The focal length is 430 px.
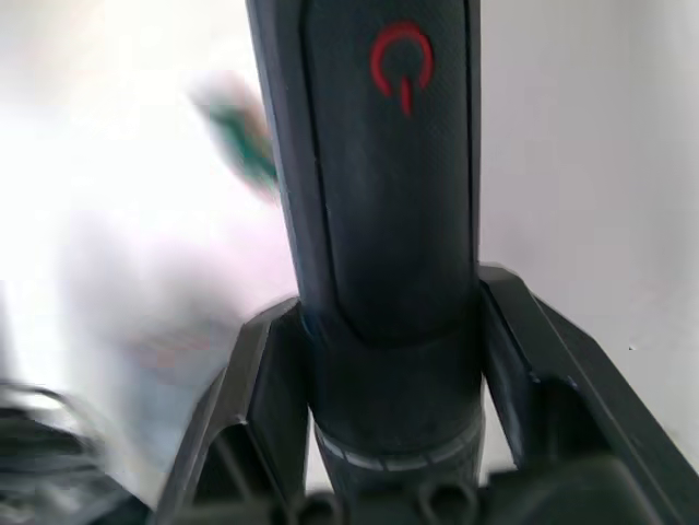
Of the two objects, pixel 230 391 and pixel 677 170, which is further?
pixel 677 170

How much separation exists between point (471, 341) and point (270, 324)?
0.037 m

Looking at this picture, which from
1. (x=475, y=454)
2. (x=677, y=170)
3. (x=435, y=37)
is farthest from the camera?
(x=677, y=170)

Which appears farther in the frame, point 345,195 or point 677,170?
point 677,170

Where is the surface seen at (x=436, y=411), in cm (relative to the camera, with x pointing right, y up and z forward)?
(1.6, -2.9, 8.0)

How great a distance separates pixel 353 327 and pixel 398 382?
0.013 meters

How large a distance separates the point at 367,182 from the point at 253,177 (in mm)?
183

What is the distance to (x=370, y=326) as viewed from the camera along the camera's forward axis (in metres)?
0.074

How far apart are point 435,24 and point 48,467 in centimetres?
26.5

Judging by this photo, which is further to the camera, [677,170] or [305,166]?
[677,170]

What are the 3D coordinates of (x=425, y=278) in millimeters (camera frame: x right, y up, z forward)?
(12, -3, 72)

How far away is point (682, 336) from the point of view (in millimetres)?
130

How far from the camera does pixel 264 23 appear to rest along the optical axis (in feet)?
0.205

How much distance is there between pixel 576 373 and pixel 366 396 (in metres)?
0.036

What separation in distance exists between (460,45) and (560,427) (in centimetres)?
5.8

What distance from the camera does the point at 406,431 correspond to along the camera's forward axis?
0.265 ft

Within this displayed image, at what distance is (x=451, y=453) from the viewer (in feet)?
0.274

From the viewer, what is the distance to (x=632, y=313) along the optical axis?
0.448ft

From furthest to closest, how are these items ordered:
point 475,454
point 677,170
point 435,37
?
point 677,170 > point 475,454 > point 435,37

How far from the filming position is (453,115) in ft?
0.218

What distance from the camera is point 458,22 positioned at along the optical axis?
6.2 centimetres

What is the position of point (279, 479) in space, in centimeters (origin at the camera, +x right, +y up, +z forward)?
(-1.1, -3.4, 6.5)

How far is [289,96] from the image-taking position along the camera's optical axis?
0.212 feet
